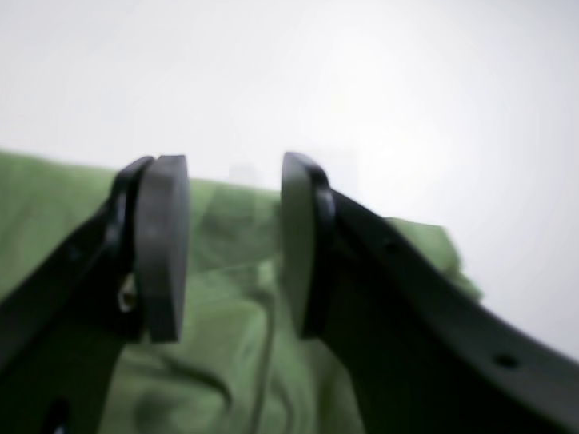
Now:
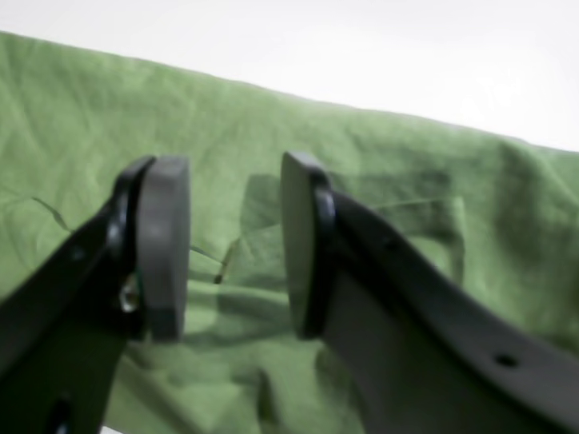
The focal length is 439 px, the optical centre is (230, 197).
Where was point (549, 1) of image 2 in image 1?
[210, 6]
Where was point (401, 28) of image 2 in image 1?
[83, 41]
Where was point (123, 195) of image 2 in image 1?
on the gripper
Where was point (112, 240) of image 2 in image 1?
on the gripper
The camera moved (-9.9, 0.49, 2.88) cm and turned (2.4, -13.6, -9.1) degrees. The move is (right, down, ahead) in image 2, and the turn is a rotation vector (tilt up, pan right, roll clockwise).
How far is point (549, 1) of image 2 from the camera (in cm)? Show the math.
Same point in image 1: (210, 6)
Lens distortion: small
Without the rotation = (210, 6) rotated by (-2.4, 13.6, 9.1) degrees = (344, 31)
Shift in x = 344 − 549 = -205 px
Pixels from centre = 344 − 230 = 114 px
Depth = (focal length × move right − pixels from centre × move ahead) ÷ shift = (439 × (-9.9) − 114 × 2.88) ÷ (-205) = (-4346.1 − 328.32) ÷ (-205) = -4674.42 ÷ (-205) = 22.8 cm
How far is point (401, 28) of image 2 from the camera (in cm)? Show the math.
Same point in image 1: (83, 41)
Lens distortion: small
Without the rotation = (83, 41) rotated by (-2.4, 13.6, 9.1) degrees = (216, 55)
Shift in x = 216 − 401 = -185 px
Pixels from centre = 216 − 230 = -14 px
Depth = (focal length × move right − pixels from centre × move ahead) ÷ shift = (439 × (-9.9) − (-14) × 2.88) ÷ (-185) = (-4346.1 − (-40.32)) ÷ (-185) = -4305.78 ÷ (-185) = 23.3 cm
